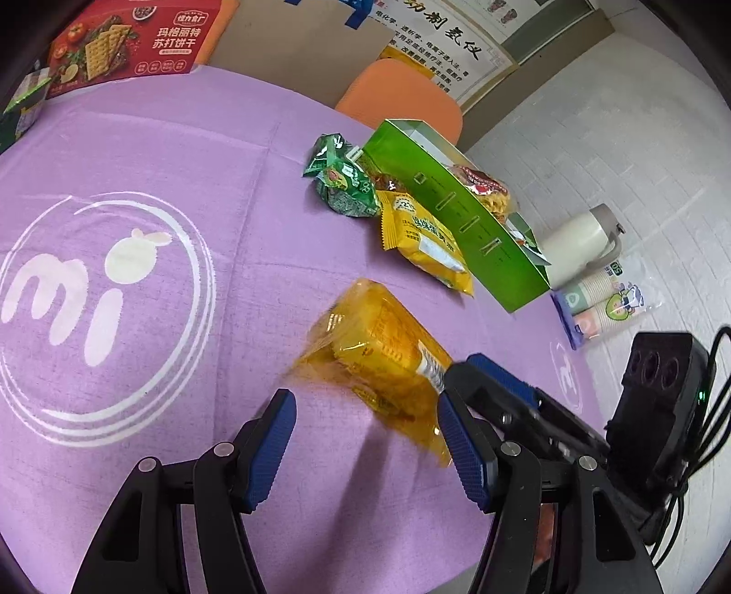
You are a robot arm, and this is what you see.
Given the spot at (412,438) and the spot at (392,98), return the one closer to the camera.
the spot at (412,438)

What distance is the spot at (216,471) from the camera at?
6.1 cm

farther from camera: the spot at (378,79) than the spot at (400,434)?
yep

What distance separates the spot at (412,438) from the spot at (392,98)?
72.7 cm

